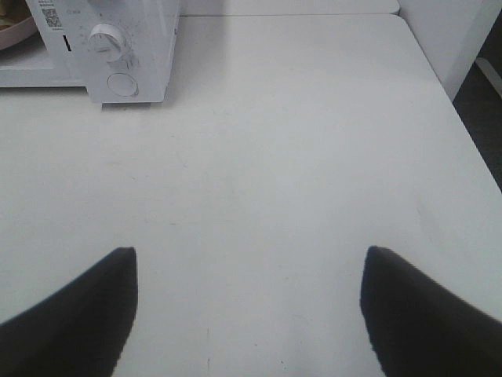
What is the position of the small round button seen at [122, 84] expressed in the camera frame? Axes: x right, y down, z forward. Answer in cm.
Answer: (-15.9, -11.0, 48.8)
